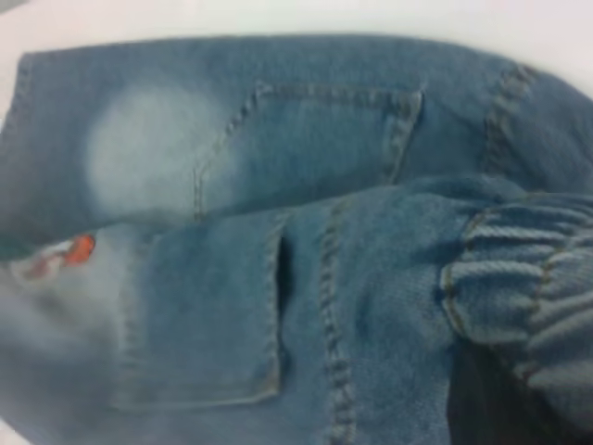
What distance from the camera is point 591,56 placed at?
0.768ft

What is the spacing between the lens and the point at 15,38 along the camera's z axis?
0.503 metres
